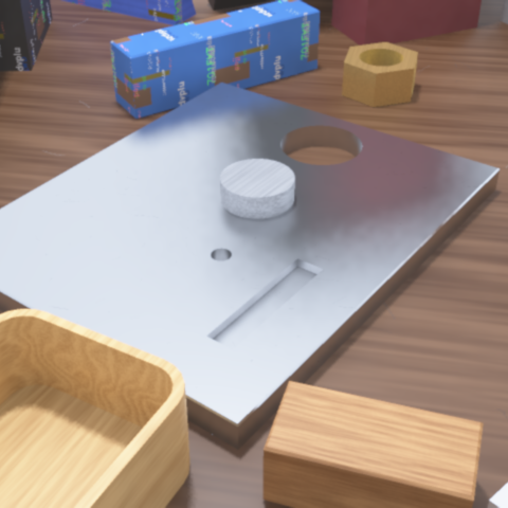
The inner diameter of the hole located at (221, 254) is 0.3 inches.
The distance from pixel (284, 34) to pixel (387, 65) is 2.1 inches.
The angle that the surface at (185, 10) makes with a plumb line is 0°.
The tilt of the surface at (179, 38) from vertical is 89°.
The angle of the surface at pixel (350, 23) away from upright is 0°.
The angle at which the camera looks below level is 36°.
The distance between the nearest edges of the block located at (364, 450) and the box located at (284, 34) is 7.9 inches.
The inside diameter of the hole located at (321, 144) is 1.3 inches.
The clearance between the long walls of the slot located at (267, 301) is 0.4 inches.
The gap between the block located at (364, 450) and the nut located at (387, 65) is 8.1 inches.
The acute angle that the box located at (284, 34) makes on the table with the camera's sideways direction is 32°.
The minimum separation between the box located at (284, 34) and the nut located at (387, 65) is 0.7 inches.
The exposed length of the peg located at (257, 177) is 0.4 inches.
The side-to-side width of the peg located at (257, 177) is 1.1 inches.
